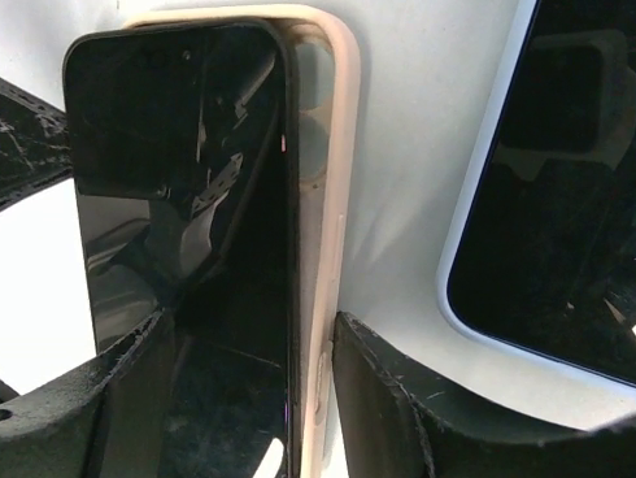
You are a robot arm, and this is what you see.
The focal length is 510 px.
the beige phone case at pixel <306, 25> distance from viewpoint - 12.5 centimetres
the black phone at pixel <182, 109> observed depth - 13.3 centimetres
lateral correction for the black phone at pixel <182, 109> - 1.8 centimetres left
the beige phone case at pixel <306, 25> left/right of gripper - right
